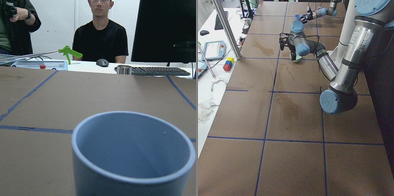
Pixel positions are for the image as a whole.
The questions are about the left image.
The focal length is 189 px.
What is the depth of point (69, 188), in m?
0.213
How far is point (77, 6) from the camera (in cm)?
237.6
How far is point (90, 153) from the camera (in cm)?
15.6
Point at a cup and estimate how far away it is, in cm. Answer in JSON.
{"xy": [132, 159], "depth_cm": 16.8}
